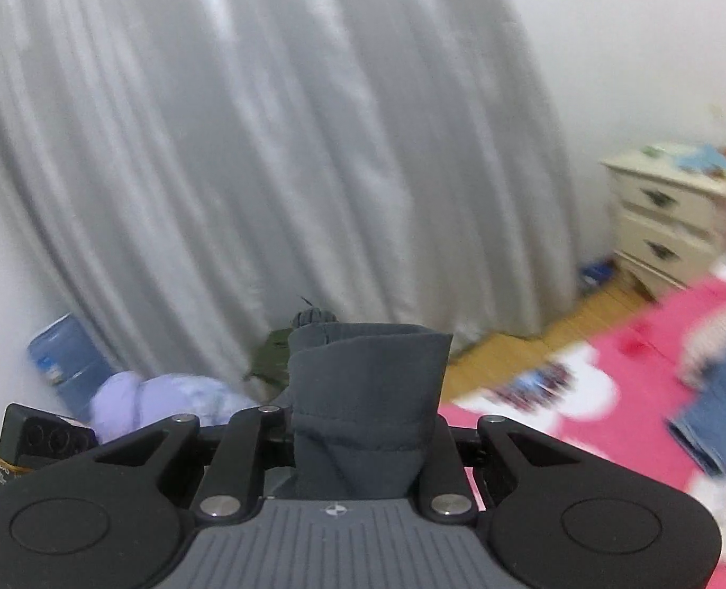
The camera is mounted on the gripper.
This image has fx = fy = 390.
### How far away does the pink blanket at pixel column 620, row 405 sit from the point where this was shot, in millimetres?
The pink blanket at pixel column 620, row 405 sits about 443 millimetres away.

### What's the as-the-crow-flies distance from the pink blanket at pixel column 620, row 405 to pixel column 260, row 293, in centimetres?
Looks like 121 centimetres.

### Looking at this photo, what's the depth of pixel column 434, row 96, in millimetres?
Pixel column 434, row 96 sits about 1150 millimetres away.

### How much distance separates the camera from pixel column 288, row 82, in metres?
It's 1.11 metres away.

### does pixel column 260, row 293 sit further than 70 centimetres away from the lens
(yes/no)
Yes.

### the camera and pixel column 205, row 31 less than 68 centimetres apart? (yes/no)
No.

